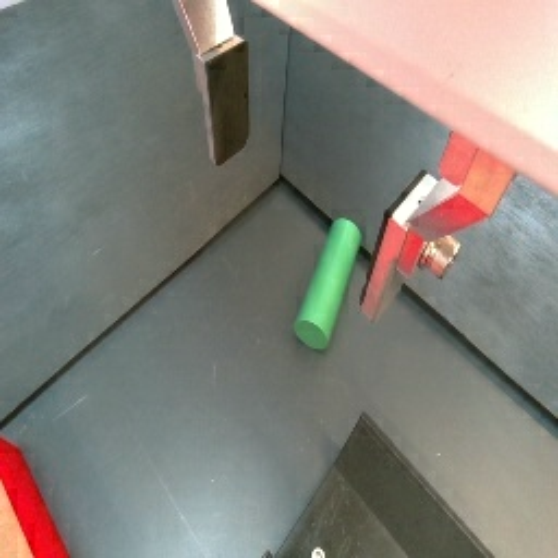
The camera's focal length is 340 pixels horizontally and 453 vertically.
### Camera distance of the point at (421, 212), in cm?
10 cm.

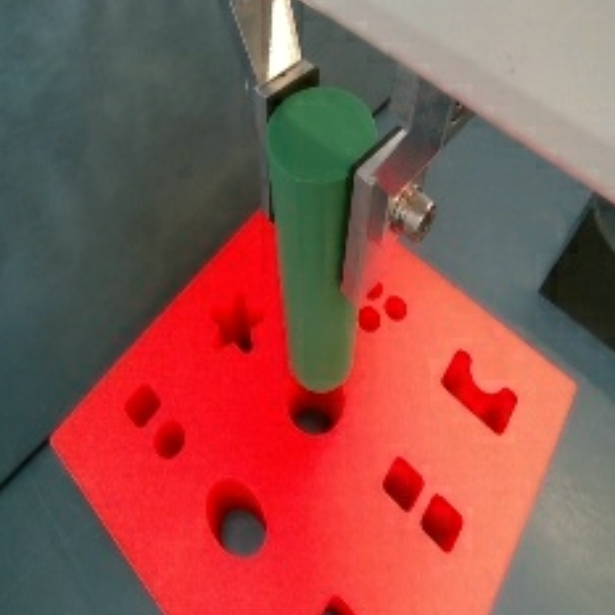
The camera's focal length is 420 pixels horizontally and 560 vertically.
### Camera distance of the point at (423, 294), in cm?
29 cm.

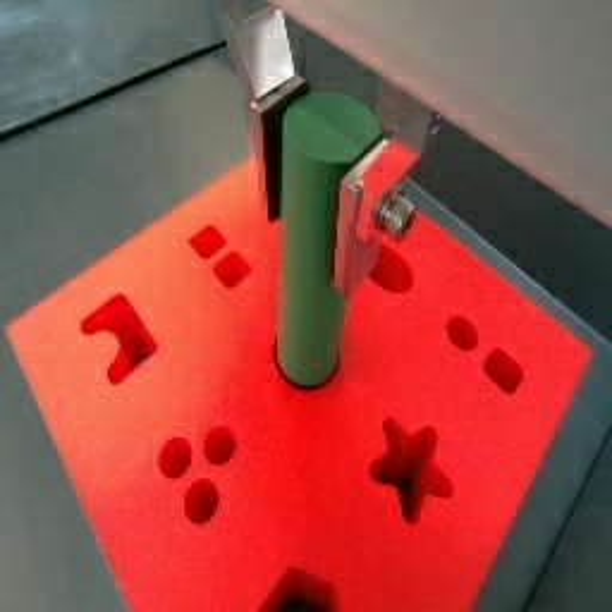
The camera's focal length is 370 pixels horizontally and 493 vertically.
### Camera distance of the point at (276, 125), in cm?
13 cm.

